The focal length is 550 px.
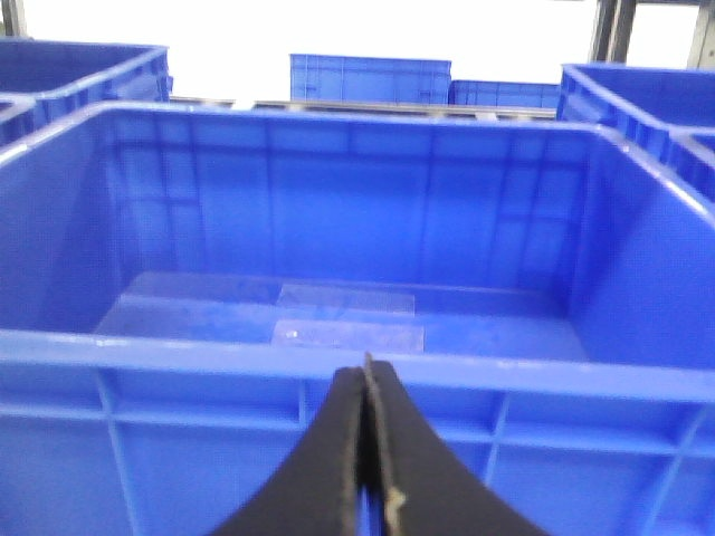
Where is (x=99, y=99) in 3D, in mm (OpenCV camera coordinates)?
(-257, -157, 562)

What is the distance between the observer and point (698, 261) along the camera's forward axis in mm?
307

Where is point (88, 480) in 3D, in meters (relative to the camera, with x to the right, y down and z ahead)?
(-0.104, 0.088, 0.217)

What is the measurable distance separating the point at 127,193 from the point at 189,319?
0.125 m

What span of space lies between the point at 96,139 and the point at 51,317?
14.7 centimetres

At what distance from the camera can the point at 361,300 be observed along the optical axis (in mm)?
503

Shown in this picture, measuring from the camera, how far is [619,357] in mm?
391

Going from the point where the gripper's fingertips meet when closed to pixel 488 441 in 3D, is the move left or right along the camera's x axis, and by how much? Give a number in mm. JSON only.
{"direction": "right", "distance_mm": 45}

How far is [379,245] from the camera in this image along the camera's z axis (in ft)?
1.662

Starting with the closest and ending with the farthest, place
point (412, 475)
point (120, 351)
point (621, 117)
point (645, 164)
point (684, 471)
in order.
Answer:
point (412, 475) < point (120, 351) < point (684, 471) < point (645, 164) < point (621, 117)

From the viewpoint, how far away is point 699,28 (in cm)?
112.1

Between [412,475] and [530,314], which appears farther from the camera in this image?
[530,314]

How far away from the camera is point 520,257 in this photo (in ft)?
1.663

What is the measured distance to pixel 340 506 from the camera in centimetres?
6.7

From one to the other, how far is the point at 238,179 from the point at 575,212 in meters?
0.294

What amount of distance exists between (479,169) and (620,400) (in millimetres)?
307

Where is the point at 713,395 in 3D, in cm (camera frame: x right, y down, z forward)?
(11.5, 4.5, 17.7)

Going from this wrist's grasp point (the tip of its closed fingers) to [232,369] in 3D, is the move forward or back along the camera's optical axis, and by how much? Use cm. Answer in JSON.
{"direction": "forward", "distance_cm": 6.4}

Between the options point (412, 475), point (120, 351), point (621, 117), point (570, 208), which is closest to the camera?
point (412, 475)

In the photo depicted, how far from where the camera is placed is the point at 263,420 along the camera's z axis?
0.635ft

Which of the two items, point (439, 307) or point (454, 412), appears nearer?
point (454, 412)

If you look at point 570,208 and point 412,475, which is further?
point 570,208

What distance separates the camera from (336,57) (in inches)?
56.79

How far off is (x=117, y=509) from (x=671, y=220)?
1.092 feet

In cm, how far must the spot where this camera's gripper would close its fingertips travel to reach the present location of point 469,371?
7.7

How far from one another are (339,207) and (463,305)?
14.4 centimetres

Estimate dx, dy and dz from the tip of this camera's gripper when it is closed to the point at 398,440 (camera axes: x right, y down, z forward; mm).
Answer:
(4, -4, -34)
